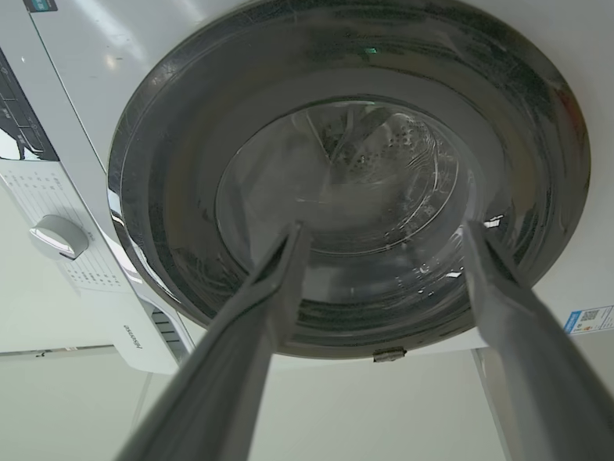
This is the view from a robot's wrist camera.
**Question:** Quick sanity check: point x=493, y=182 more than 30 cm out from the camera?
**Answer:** yes

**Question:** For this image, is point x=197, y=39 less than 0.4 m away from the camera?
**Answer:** yes

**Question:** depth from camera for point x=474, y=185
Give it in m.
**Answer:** 0.421 m

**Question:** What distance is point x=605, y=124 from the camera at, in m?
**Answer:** 0.371 m

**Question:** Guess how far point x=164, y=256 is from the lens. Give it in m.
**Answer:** 0.454 m

